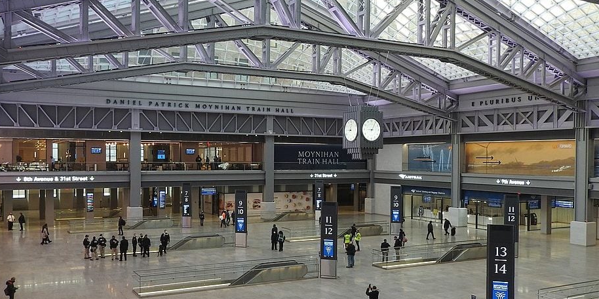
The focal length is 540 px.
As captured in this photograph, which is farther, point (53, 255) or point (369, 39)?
point (53, 255)

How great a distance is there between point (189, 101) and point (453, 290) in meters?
28.3

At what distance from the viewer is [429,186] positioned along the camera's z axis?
47290 millimetres

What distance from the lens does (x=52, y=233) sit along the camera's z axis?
1435 inches

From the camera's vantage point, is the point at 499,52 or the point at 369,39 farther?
the point at 499,52

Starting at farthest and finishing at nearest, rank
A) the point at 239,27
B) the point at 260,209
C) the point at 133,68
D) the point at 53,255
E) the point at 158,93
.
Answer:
the point at 260,209 → the point at 158,93 → the point at 53,255 → the point at 133,68 → the point at 239,27

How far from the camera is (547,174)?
37972 millimetres

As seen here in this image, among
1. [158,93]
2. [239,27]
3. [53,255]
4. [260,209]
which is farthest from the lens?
[260,209]

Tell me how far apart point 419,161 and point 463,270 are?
935 inches

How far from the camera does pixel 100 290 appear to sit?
2084 cm

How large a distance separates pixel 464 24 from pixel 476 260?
1333cm

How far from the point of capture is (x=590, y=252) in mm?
31448

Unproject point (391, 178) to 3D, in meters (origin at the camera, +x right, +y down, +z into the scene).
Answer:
(8.68, 2.79, 51.45)

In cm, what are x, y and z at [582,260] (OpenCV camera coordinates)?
(1487, 587, 2871)

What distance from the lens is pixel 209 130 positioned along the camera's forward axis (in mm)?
45725

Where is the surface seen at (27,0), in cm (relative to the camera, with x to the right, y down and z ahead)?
(-836, -458, 1669)

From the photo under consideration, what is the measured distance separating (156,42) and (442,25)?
1154 cm

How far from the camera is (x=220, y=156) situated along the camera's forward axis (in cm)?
5160

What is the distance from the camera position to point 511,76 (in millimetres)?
27248

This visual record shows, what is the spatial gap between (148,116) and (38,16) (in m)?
16.3

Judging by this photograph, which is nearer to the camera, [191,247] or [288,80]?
[191,247]

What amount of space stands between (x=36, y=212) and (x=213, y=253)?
88.3 ft

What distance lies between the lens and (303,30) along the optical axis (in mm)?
19716
